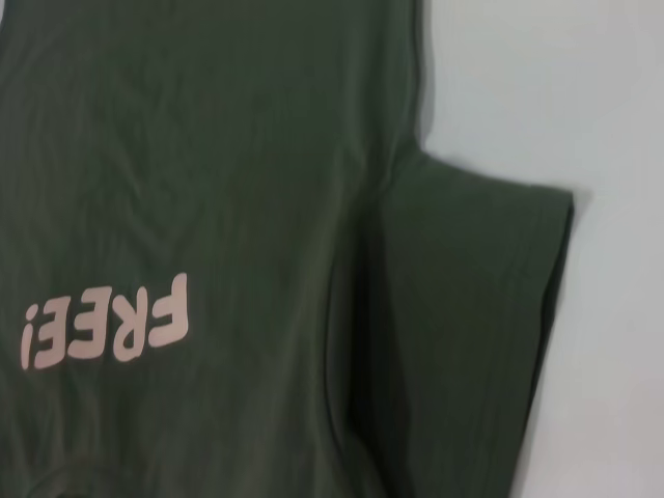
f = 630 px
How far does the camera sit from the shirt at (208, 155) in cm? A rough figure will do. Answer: about 46 cm
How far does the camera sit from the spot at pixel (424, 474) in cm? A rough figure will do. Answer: about 30 cm
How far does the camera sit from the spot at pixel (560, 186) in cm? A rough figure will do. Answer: about 31 cm
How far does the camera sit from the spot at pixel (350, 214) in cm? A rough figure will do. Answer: about 37 cm
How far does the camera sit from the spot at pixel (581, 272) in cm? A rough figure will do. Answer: about 29 cm
